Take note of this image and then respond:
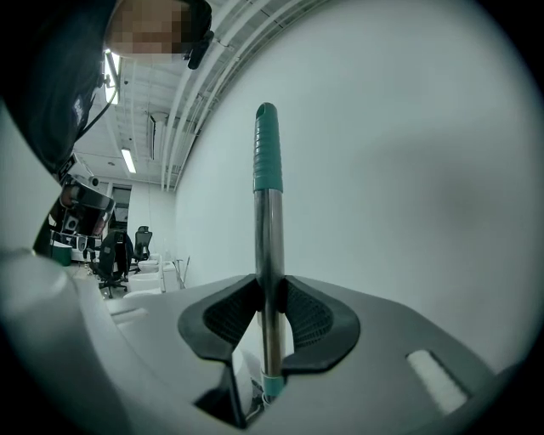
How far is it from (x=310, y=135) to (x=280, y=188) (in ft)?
1.00

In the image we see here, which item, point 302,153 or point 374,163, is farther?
point 302,153

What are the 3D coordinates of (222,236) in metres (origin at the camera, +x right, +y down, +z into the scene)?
(-0.289, 0.133, 0.698)

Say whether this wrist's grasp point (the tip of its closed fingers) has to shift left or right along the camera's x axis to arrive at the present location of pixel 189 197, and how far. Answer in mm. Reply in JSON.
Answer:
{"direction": "left", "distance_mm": 1096}

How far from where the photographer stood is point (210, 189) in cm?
91.0

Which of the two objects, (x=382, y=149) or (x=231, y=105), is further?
(x=231, y=105)

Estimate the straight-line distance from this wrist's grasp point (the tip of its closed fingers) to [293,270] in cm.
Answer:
25.9

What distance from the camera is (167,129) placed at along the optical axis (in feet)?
4.16

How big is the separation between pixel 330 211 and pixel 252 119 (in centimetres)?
61.1

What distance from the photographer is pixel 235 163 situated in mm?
634

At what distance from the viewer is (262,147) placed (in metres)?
0.10

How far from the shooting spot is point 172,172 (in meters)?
2.51

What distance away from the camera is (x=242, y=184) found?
0.57 meters

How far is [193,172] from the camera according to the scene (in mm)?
1548

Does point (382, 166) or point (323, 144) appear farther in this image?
point (323, 144)

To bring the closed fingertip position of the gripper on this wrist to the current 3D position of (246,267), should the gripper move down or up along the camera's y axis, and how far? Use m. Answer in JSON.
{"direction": "down", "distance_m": 0.176}

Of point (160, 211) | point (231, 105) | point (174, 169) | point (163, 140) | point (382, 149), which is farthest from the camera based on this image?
point (160, 211)

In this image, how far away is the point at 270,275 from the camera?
96 millimetres

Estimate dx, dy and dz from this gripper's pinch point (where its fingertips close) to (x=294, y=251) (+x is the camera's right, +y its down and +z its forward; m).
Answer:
(0.066, 0.052, 0.231)

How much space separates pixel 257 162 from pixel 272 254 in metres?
0.08

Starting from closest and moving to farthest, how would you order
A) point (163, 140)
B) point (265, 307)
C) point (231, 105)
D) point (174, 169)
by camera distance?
1. point (265, 307)
2. point (231, 105)
3. point (163, 140)
4. point (174, 169)

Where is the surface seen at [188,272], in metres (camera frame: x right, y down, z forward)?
(-1.202, 0.839, 1.535)

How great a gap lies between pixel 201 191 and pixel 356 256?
48.55 inches

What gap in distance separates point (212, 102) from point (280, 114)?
147.8 centimetres

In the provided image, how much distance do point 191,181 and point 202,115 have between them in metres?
0.85

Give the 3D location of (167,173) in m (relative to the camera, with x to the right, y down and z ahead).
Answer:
(-2.575, -0.969, 2.523)

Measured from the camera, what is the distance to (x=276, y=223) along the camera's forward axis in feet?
0.33
